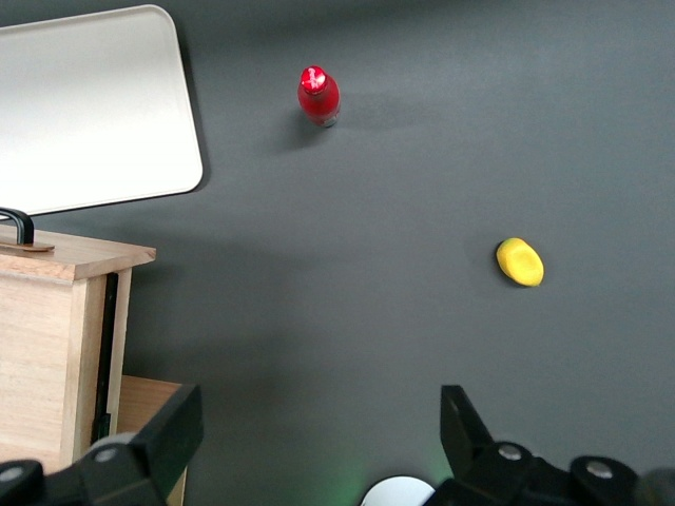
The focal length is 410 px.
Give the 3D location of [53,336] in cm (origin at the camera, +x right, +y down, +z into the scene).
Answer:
(-32.0, 9.2, 44.6)

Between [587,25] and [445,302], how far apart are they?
1.526 feet

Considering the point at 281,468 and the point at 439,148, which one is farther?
the point at 281,468

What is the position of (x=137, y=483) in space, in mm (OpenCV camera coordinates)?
(-41, 46, 81)

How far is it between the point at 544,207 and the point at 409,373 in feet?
1.129

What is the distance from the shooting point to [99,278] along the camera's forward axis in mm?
401

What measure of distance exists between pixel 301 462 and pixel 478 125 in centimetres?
62.5

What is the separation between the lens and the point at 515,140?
620mm

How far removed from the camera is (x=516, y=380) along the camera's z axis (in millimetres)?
678

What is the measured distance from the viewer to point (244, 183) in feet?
2.057

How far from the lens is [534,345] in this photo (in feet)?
2.195

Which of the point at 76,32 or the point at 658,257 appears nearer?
the point at 76,32

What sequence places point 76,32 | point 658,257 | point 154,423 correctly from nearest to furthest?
1. point 154,423
2. point 76,32
3. point 658,257

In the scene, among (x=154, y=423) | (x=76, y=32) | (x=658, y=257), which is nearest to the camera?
(x=154, y=423)

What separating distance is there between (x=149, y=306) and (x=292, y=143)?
1.141ft

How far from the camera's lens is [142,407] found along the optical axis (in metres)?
0.667

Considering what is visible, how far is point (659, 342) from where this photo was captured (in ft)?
2.199

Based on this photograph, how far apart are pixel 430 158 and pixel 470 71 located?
14.1cm

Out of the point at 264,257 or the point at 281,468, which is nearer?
the point at 264,257

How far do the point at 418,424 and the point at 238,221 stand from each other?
1.476 feet

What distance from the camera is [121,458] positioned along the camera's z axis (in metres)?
0.096

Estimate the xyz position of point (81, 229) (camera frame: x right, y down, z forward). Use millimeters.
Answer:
(-410, -38, 634)

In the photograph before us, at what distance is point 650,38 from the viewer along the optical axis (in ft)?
1.970
